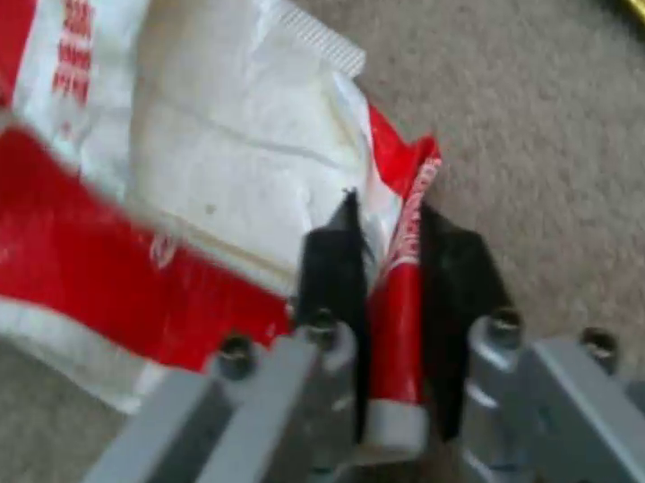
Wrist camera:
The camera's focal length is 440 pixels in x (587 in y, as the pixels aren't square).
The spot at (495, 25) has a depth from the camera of 18.4 cm.
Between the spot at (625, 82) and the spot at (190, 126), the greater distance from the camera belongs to the spot at (625, 82).
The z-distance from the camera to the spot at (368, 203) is 12.7 cm.
